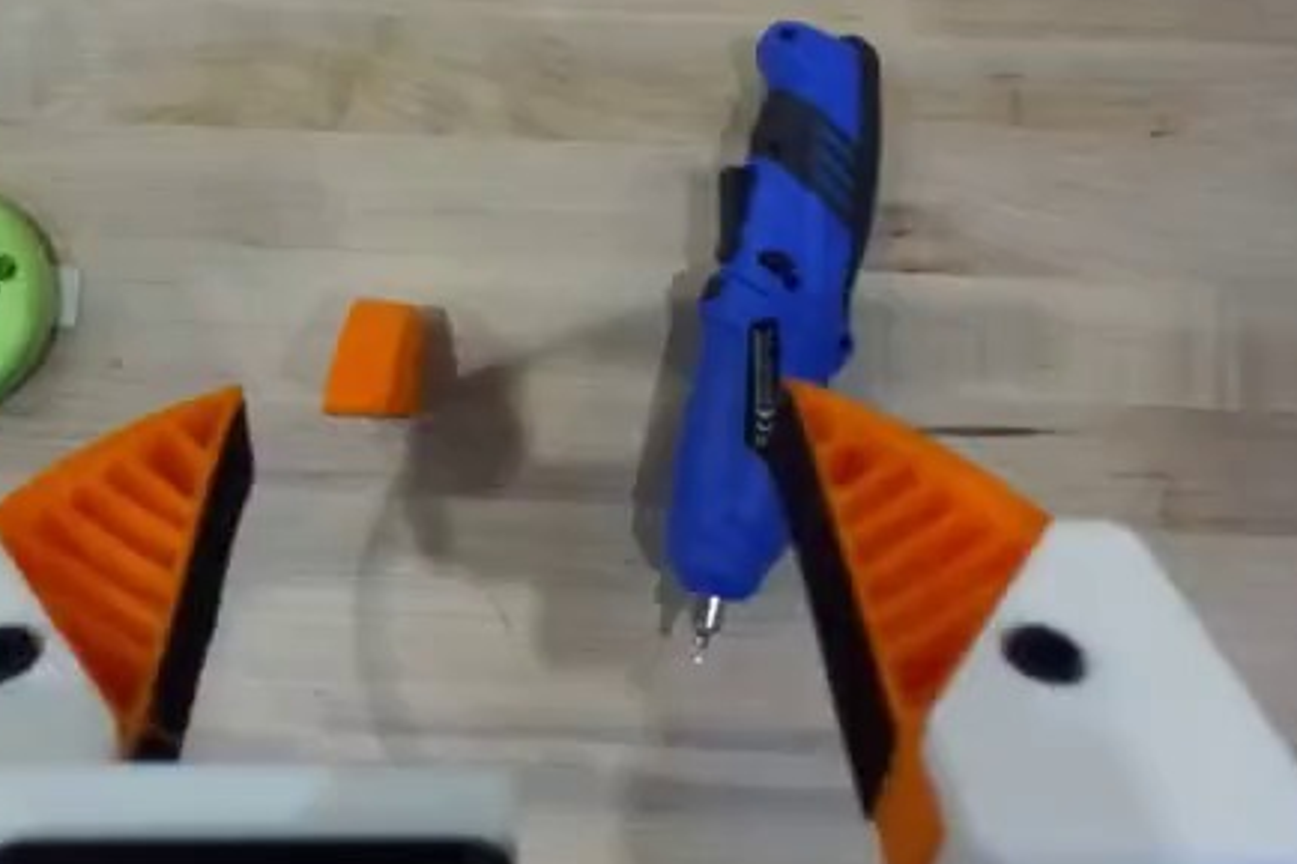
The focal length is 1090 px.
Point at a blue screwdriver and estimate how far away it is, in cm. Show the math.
Position in the image: (766, 288)
Edges: (696, 325), (849, 353)
Size in the image = sqrt((849 - 696)**2 + (353 - 325)**2) = 156 px
True size ~ 5.4 cm
Depth = focal length * true size / size in the image = 1090 * 5.4 / 156 = 37.7 cm
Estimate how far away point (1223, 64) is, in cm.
41.4
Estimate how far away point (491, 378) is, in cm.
41.6
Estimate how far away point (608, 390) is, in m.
0.414
